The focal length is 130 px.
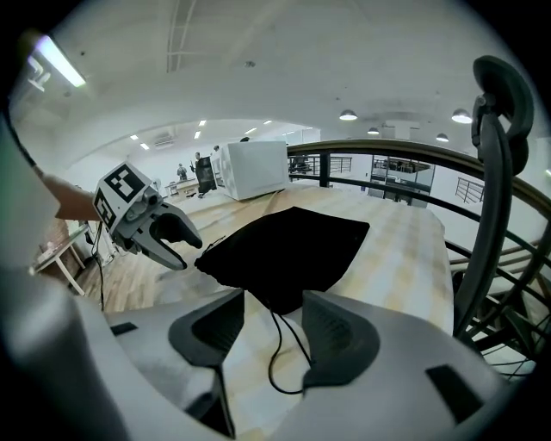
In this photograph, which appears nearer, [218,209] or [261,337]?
[261,337]

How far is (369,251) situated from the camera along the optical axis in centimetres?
21.8

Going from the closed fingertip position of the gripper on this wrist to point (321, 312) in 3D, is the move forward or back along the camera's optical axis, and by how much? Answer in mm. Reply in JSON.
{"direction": "back", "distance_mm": 28}

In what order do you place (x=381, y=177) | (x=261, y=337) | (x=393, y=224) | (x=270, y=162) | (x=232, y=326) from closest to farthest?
(x=232, y=326) < (x=261, y=337) < (x=393, y=224) < (x=270, y=162) < (x=381, y=177)

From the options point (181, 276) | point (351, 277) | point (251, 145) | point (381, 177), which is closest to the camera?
point (351, 277)

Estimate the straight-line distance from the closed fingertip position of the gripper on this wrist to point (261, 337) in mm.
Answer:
71

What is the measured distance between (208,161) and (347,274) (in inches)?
95.60

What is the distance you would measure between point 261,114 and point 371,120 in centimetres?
449.7

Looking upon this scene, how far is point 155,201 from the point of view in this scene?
0.594 ft

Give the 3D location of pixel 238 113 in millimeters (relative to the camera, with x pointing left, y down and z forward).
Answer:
(898, -2719, 2489)

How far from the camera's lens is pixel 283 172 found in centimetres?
62.5

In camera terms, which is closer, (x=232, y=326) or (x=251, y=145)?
(x=232, y=326)

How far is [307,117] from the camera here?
3405mm

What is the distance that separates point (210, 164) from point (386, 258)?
2461mm

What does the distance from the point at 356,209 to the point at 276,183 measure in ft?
1.270

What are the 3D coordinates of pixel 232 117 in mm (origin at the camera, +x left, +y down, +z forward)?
(1017, -2602, 2501)

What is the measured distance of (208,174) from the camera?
6.699 feet

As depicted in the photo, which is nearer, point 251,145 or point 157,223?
point 157,223

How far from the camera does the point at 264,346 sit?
10.8 cm

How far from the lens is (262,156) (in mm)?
529

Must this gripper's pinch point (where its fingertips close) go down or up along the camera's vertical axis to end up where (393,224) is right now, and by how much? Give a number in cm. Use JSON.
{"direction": "up", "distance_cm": 5.8}

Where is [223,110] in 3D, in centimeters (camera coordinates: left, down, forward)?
(119.0, -264.8, 228.3)

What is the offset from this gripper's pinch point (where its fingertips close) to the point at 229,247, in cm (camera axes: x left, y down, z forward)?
(8.5, -1.0, 14.3)

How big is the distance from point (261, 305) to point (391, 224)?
0.379 m

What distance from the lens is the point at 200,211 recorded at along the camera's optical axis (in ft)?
1.715

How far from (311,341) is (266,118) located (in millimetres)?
4112

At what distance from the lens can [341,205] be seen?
435 mm
